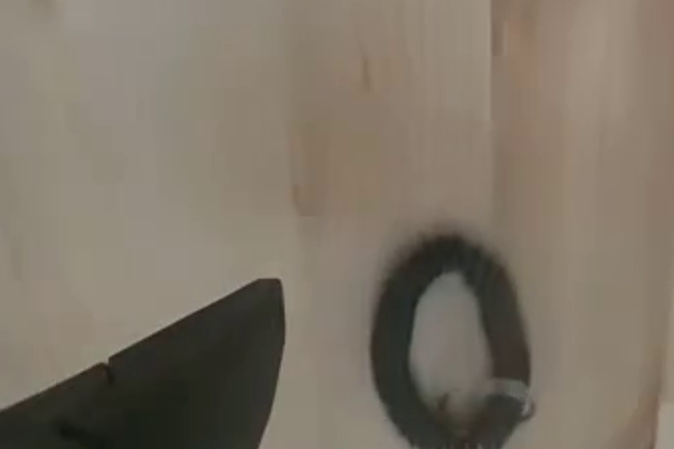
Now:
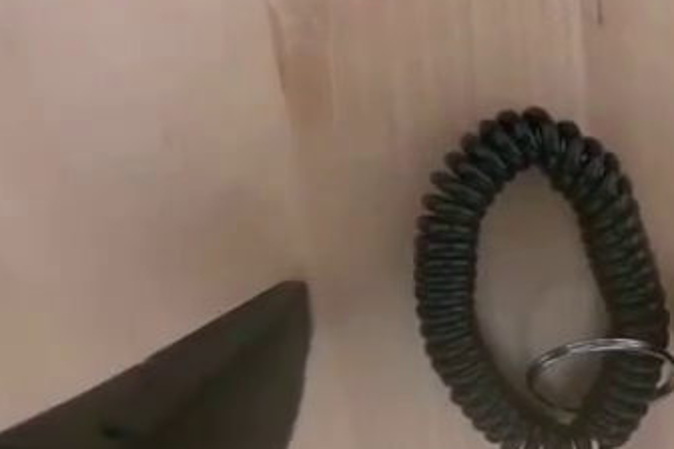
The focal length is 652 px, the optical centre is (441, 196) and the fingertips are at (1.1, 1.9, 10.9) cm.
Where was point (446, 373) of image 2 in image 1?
[388, 397]
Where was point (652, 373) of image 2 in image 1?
[518, 408]
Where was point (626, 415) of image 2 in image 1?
[500, 433]
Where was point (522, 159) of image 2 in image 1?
[447, 266]
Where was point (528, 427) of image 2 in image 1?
[436, 439]
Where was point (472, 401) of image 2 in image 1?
[400, 419]
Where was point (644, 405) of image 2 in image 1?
[512, 426]
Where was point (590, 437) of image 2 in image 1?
[477, 446]
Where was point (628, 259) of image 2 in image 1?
[509, 331]
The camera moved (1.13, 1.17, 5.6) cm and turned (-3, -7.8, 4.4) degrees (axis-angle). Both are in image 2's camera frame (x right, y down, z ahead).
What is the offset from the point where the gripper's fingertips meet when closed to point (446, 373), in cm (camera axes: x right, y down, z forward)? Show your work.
Match in image 1: (388, 397)
Lens distortion: small
Without the rotation = (388, 397) rotated by (3, 7.8, -4.4) degrees = (491, 360)
Parallax in x = 491 − 446 = 45 px
Pixels from centre = 491 − 441 = 50 px
Depth = (focal length × move right − pixels from centre × move ahead) / parallax = (652 × 1.13 − 50 × 5.6) / 45 = (736.76 − 280) / 45 = 456.76 / 45 = 10.2 cm
Right of the camera = (x − centre x) × depth / focal length = (446 − 441) × 10.2 / 652 = 0.1 cm
Down from the camera = (y − centre y) × depth / focal length = (373 − 196) × 10.2 / 652 = 2.8 cm
Offset = (right, down, depth) − fingertips = (0.1, 2.8, 10.2) − (1.1, 1.9, 10.9) = (-1.0, 0.9, -0.7) cm
If I closed now, would that point be between the fingertips? yes
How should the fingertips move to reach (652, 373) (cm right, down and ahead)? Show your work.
Match in image 1: (518, 408)
Lens distortion: small
Without the rotation = (518, 408) rotated by (3, 7.8, -4.4) degrees = (623, 366)
Parallax in x = 623 − 652 = -29 px
Pixels from centre = 623 − 441 = 182 px
Depth = (focal length × move right − pixels from centre × move ahead) / parallax = (652 × 1.13 − 182 × 5.6) / (-29) = (736.76 − 1019.2) / (-29) = -282.44 / (-29) = 9.7 cm
Right of the camera = (x − centre x) × depth / focal length = (652 − 441) × 9.7 / 652 = 3.1 cm
Down from the camera = (y − centre y) × depth / focal length = (373 − 196) × 9.7 / 652 = 2.6 cm
Offset = (right, down, depth) − fingertips = (3.1, 2.6, 9.7) − (1.1, 1.9, 10.9) = (2.0, 0.7, -1.2) cm
If I closed now, would that point be between the fingertips? maybe
